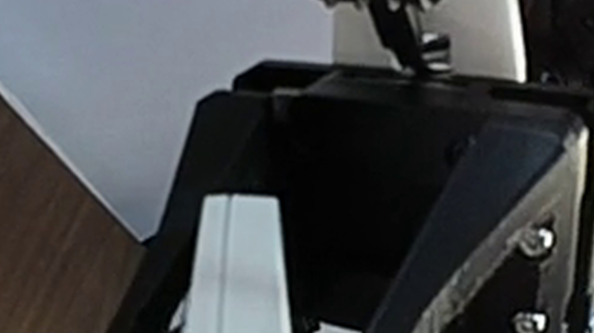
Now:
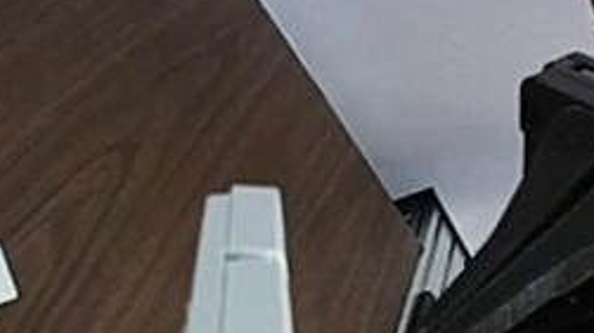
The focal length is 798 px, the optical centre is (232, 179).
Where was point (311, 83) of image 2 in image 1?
[39, 142]
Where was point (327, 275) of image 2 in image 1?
[77, 327]
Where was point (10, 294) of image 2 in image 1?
out of view
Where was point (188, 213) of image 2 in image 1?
out of view
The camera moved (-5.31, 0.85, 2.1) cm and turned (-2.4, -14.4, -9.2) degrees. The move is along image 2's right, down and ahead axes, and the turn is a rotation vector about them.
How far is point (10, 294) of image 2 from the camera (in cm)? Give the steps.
Match in image 1: out of view, so can't triangulate
Depth by eye ≈ 37.2 cm
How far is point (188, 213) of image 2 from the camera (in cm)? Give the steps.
Match in image 1: out of view, so can't triangulate
Depth by eye ≈ 49.7 cm
